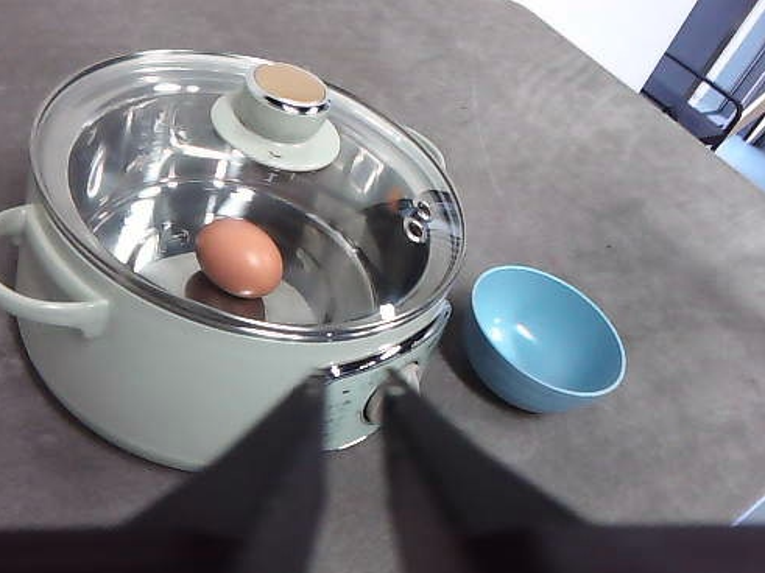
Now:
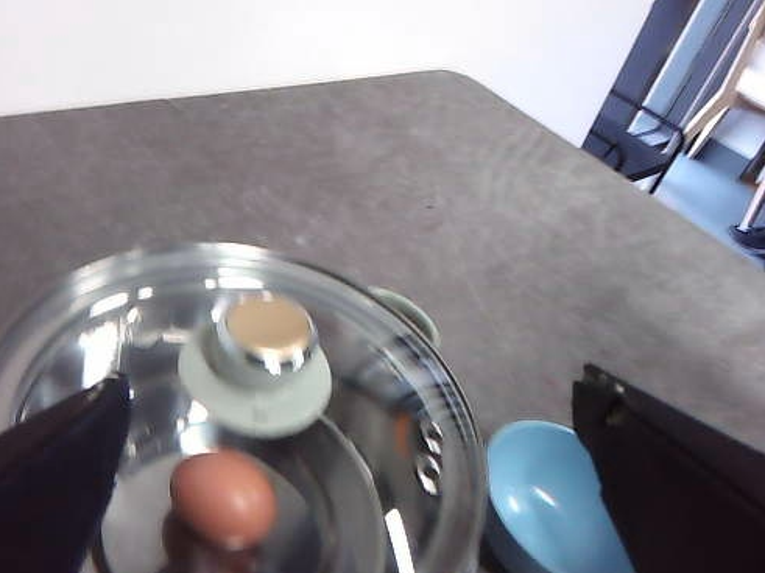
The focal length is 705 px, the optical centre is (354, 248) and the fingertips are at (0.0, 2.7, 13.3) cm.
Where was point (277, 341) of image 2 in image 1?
[296, 97]
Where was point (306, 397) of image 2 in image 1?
[315, 152]
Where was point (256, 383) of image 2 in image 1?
[275, 132]
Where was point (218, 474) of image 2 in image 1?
[238, 233]
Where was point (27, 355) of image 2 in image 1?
[85, 109]
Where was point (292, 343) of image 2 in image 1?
[308, 101]
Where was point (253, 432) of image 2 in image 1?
[269, 163]
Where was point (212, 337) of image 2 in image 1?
[243, 91]
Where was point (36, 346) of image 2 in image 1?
[93, 104]
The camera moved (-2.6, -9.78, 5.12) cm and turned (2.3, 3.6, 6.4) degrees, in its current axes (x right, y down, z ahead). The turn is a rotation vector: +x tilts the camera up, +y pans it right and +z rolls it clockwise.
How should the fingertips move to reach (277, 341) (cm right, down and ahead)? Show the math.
In image 1: (296, 97)
Lens distortion: small
With the camera's turn undone = (296, 97) rotated by (-2.3, -3.6, -6.4) degrees = (237, 135)
Parallax in y = 135 - 341 = -206 px
Pixels from centre = 135 - 248 = -113 px
Depth = (focal length * move down - pixels from centre * move ahead) / parallax = (705 * (-9.78) - (-113) * 5.12) / (-206) = (-6894.9 - (-578.56)) / (-206) = -6316.34 / (-206) = 30.7 cm
Right of the camera = (x - centre x) * depth / focal length = (277 - 354) * 30.7 / 705 = -3.4 cm
Down from the camera = (y - centre y) * depth / focal length = (341 - 248) * 30.7 / 705 = 4.0 cm
From the fingertips = (right, down, depth) - fingertips = (-3.4, 4.0, 30.7) - (0.0, 2.7, 13.3) = (-3.4, 1.3, 17.4) cm
Would the fingertips close on that exact spot? no
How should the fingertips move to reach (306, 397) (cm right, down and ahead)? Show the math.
In image 1: (315, 152)
Lens distortion: small
With the camera's turn undone = (315, 152) rotated by (-2.3, -3.6, -6.4) degrees = (262, 188)
Parallax in y = 188 - 397 = -209 px
Pixels from centre = 188 - 248 = -60 px
Depth = (focal length * move down - pixels from centre * move ahead) / parallax = (705 * (-9.78) - (-60) * 5.12) / (-209) = (-6894.9 - (-307.2)) / (-209) = -6587.7 / (-209) = 31.5 cm
Right of the camera = (x - centre x) * depth / focal length = (306 - 354) * 31.5 / 705 = -2.1 cm
Down from the camera = (y - centre y) * depth / focal length = (397 - 248) * 31.5 / 705 = 6.7 cm
From the fingertips = (right, down, depth) - fingertips = (-2.1, 6.7, 31.5) - (0.0, 2.7, 13.3) = (-2.1, 4.0, 18.2) cm
Would the fingertips close on that exact spot? no
